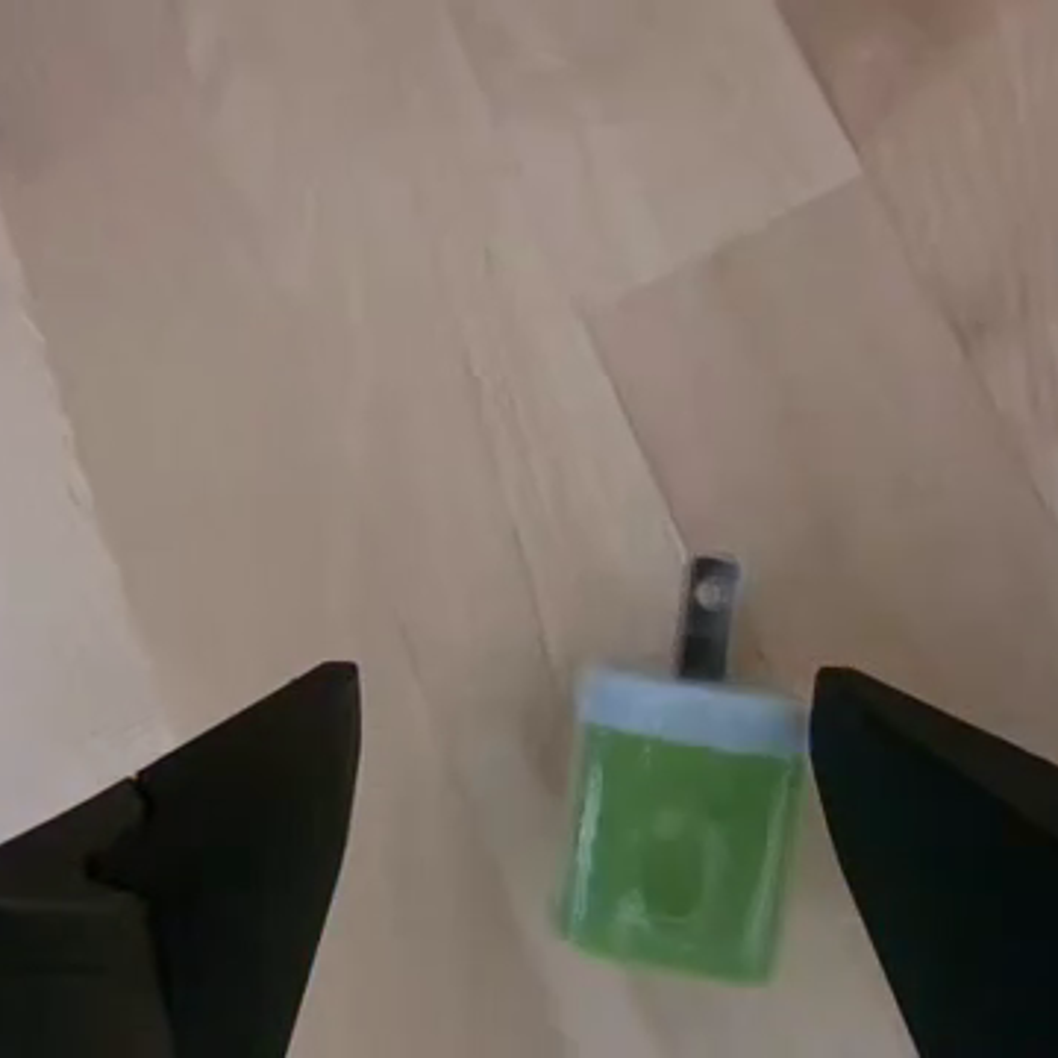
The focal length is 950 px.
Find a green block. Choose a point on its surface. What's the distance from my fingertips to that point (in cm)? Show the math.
Where the fingertips would meet: pixel (582, 704), depth: about 11.0 cm
Green block: pixel (692, 747), depth: about 12.5 cm
Ahead = object depth - fingertip depth = 12.5 - 11.0 = 1.5 cm
Right of the fingertips: about 1.6 cm
Down from the fingertips: about 0.8 cm
Total distance = sqrt(ahead^2 + right^2 + down^2) = sqrt(1.5^2 + 1.6^2 + 0.8^2) = 2.3 cm
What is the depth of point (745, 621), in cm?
14.3
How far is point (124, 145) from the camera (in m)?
0.189
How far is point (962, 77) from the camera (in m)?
0.142
